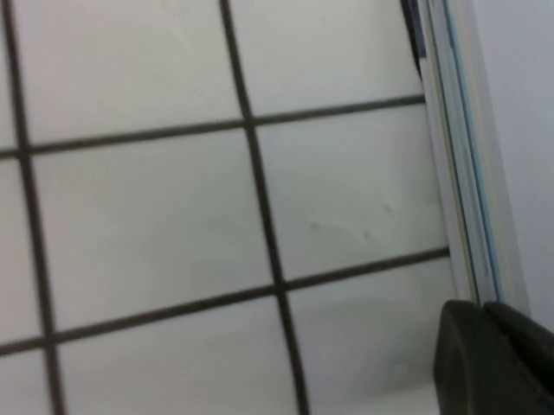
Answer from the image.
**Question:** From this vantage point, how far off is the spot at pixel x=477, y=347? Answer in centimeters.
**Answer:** 9.1 cm

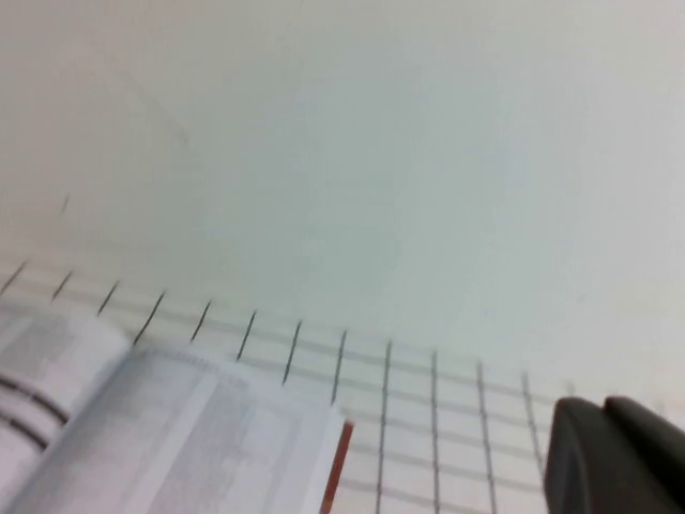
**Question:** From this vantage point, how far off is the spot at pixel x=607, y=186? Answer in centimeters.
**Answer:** 53.7 cm

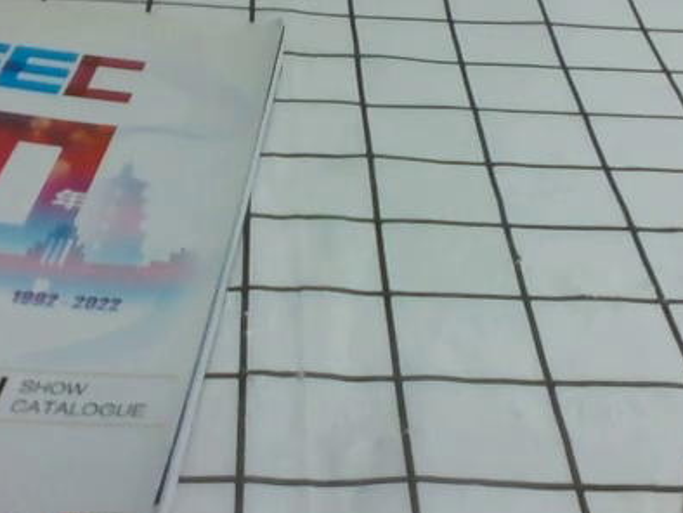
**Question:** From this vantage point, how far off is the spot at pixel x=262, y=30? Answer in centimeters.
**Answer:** 47.9 cm

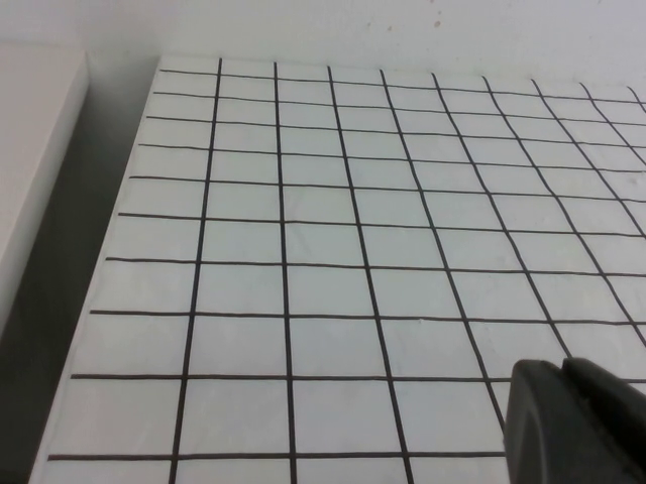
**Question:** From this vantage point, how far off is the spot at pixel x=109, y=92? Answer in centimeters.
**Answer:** 59.8 cm

